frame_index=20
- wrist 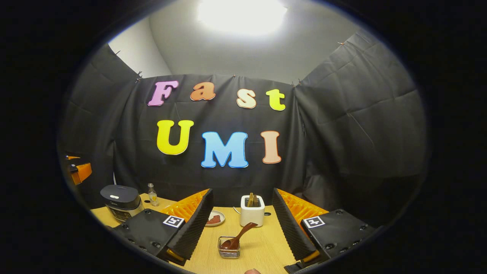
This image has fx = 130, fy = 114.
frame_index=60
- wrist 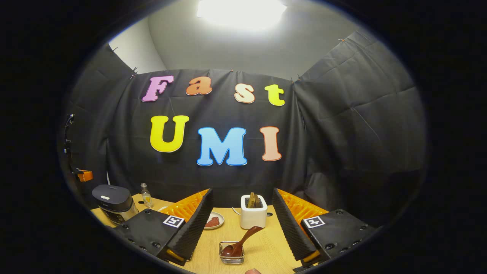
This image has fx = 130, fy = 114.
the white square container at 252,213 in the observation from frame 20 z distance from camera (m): 0.495
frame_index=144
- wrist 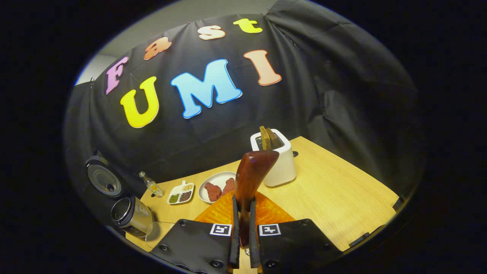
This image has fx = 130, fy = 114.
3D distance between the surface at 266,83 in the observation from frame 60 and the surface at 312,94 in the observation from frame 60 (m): 0.467
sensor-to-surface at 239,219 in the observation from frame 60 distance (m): 0.554
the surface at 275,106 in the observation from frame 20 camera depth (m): 1.084
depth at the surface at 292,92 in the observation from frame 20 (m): 1.172
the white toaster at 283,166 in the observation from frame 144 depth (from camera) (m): 0.367
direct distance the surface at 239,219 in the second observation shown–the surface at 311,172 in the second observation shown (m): 0.687
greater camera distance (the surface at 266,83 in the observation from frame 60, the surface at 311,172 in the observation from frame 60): surface at 266,83 in the observation from frame 60
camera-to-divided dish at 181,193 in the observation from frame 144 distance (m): 0.510
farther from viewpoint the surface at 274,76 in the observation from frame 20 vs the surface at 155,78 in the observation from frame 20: surface at 274,76 in the observation from frame 20
